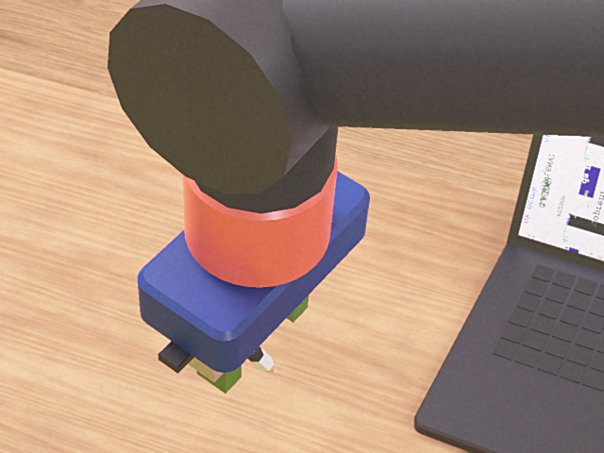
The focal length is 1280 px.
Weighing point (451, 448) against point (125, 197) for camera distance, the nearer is point (451, 448).
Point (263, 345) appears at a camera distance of 107.6 cm.
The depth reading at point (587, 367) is 103.3 cm.
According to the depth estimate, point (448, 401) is 101.3 cm from the camera.
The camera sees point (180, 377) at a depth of 105.5 cm.
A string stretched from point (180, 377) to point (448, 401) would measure 22.0 cm.
